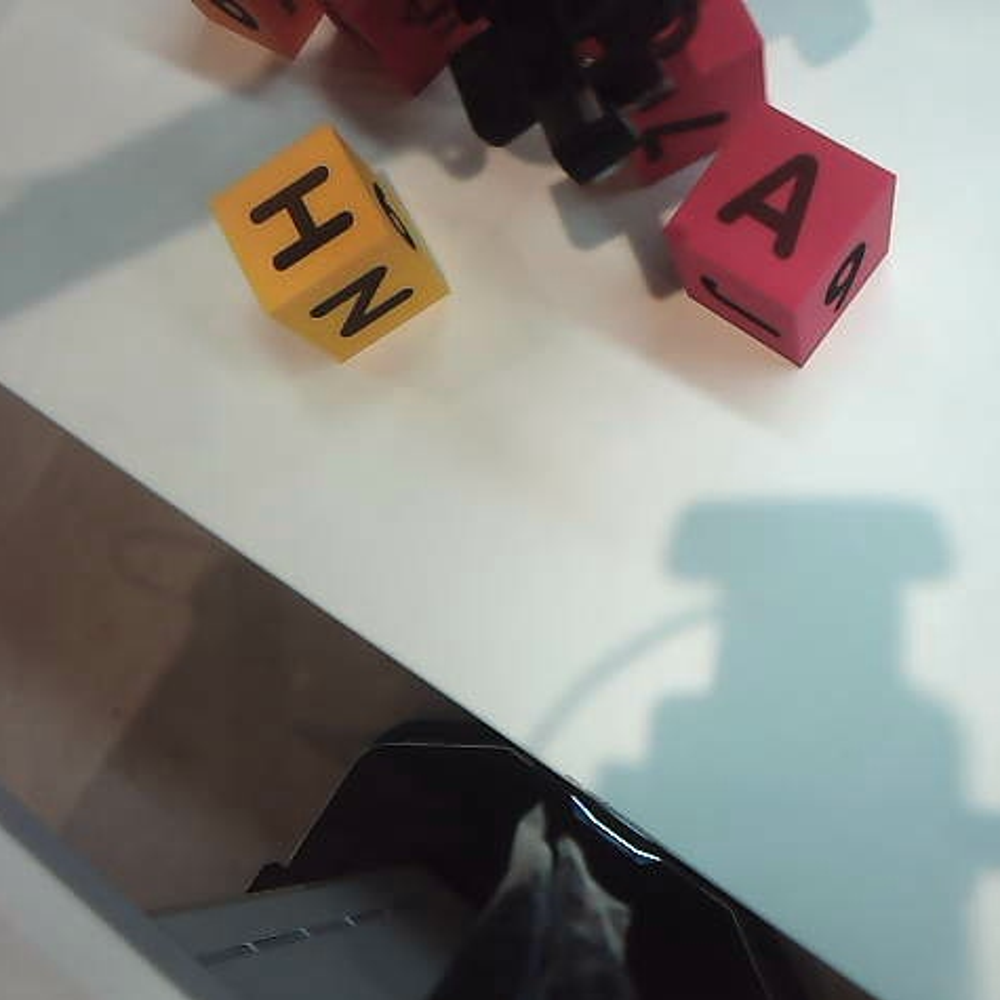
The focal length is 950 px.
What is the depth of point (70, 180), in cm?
40.6
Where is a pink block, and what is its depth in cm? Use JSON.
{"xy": [782, 232], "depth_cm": 28.5}
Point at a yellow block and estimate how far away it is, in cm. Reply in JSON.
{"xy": [327, 243], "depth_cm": 31.6}
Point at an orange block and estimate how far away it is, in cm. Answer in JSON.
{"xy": [276, 36], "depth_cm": 38.2}
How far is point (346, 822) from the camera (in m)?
1.00
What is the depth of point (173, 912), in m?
0.60
